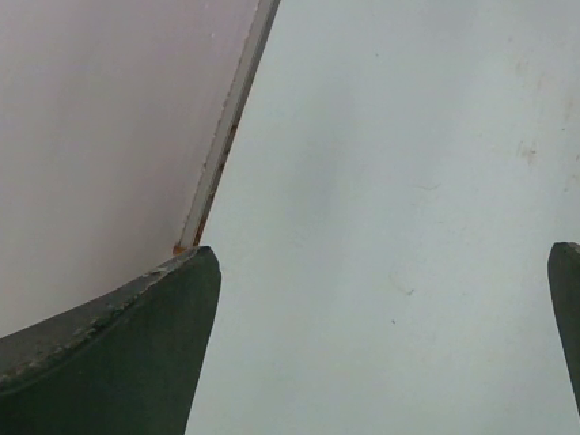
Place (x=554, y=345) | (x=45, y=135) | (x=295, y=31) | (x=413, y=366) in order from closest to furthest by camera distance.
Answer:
(x=554, y=345), (x=413, y=366), (x=45, y=135), (x=295, y=31)

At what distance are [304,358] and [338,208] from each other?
82mm

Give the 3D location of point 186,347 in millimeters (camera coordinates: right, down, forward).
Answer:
(-22, 28, 133)

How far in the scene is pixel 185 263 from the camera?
0.441ft

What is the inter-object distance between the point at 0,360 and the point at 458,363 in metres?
0.234

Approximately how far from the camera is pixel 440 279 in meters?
0.290

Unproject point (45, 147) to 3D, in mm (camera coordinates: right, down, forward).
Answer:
(-122, -36, 318)

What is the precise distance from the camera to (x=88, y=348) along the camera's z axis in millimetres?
94

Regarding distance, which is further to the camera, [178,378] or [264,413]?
[264,413]

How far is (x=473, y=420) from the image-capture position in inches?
10.78

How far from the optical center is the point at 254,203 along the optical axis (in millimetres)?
346

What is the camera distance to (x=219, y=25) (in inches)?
14.93

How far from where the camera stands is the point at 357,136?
0.321m

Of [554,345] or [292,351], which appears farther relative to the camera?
[292,351]

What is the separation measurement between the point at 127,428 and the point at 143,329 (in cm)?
1.7

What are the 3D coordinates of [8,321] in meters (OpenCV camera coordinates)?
(-0.144, 0.054, 0.335)

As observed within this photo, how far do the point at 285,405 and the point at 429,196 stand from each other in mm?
135

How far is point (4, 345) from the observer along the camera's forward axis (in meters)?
0.095

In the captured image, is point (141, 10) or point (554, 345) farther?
point (141, 10)

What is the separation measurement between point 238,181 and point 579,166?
19.1cm

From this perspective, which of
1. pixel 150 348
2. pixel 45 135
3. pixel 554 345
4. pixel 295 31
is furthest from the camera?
pixel 295 31

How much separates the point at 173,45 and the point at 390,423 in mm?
246

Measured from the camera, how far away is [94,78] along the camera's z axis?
326mm
